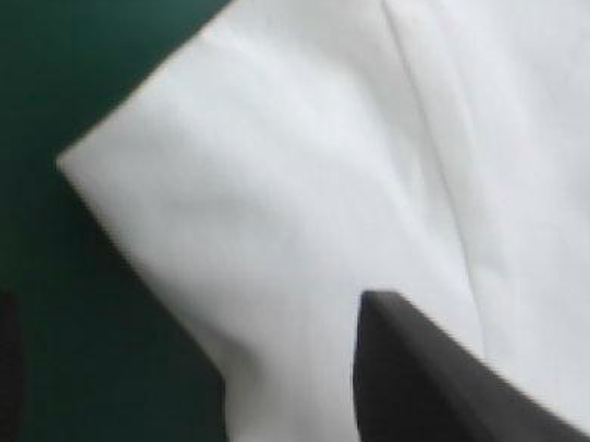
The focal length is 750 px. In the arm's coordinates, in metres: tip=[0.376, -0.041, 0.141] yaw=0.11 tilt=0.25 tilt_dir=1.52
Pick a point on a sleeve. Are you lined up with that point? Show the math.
Sleeve: at (262, 179)
Spot straight below the gripper: (183, 252)
Error right in the picture ≈ 0.019 m
Error up in the picture ≈ 0.017 m
Picture right, in the arm's axes = (cos(yaw), sin(yaw)) = (cos(0.11), sin(0.11)) = (0.994, 0.110)
Picture up, in the arm's axes = (-sin(yaw), cos(yaw)) = (-0.110, 0.994)
Move = error right * picture right + error up * picture up = 0.019 * (0.994, 0.110) + 0.017 * (-0.110, 0.994) = (0.017, 0.019) m
Target = tip + move = (0.376, -0.041) + (0.017, 0.019) = (0.393, -0.022) m
Distance to move = sqrt(0.017^2 + 0.019^2) = 0.025 m
Lined up (within 0.02 m)? 0.025 >= 0.02, so no
